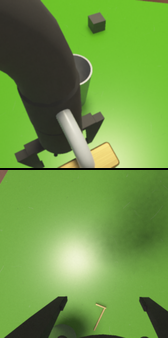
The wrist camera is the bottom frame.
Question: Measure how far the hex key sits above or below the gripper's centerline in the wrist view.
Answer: Go 3.9 inches down.

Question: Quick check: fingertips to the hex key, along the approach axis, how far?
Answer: I'd say 4.5 inches.

